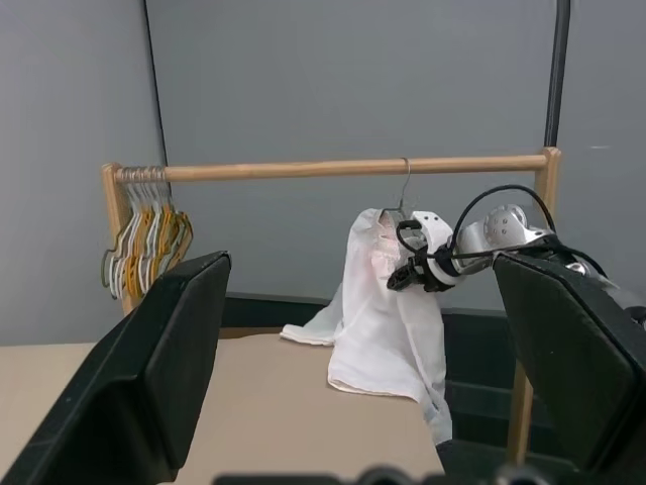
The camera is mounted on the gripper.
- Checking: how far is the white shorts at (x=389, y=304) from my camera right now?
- roughly 652 mm
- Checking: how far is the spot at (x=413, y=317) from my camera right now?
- roughly 619 mm
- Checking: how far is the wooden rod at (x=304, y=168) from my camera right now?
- roughly 654 mm
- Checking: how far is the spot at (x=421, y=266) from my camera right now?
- roughly 562 mm
